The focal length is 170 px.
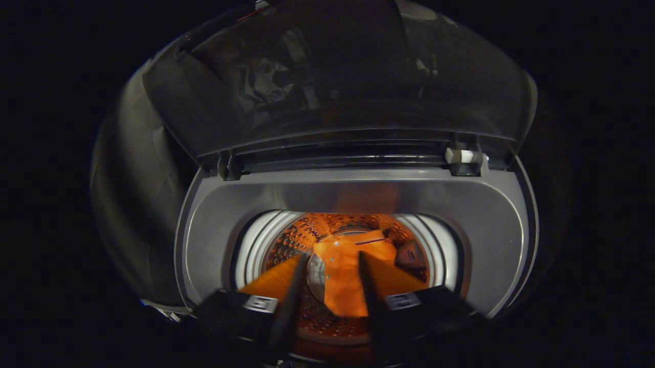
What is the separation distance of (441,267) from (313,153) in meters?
0.18

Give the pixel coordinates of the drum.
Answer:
(302, 234)

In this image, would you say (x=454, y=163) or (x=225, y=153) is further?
(x=225, y=153)

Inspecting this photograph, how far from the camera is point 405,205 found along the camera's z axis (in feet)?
0.46

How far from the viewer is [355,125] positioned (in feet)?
0.36

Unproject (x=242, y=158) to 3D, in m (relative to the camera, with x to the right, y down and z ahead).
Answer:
(-0.094, -0.038, 0.155)

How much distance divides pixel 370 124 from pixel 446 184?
3.01 inches

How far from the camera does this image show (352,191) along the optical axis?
134 mm

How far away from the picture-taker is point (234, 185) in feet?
0.51

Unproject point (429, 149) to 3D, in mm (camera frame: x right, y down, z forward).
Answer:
(79, -39, 116)

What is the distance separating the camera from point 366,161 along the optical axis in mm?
129

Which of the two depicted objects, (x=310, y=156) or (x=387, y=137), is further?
(x=310, y=156)

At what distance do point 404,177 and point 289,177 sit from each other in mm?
93

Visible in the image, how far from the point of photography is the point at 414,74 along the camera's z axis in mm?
68

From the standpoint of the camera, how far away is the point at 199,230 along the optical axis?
0.495ft

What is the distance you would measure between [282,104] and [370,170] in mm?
86

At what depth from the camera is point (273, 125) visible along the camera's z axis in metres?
0.12

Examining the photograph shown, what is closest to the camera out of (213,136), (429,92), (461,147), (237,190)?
(429,92)
